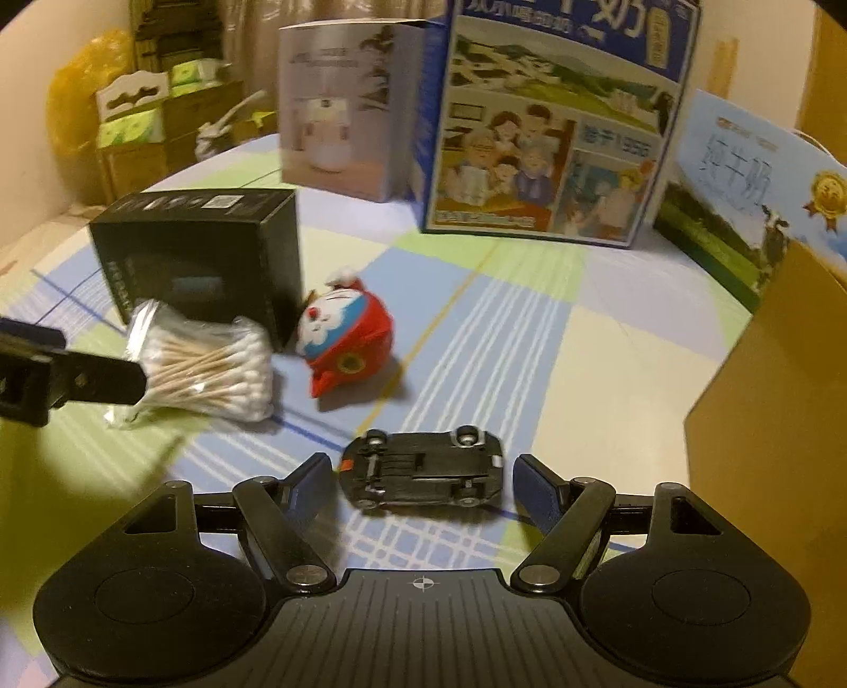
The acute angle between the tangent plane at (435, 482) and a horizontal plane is 73°.
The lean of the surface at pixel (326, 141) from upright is 1°.
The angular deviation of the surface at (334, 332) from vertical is 49°.
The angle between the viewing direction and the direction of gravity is 48°.
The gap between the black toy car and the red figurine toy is 1.5 inches.
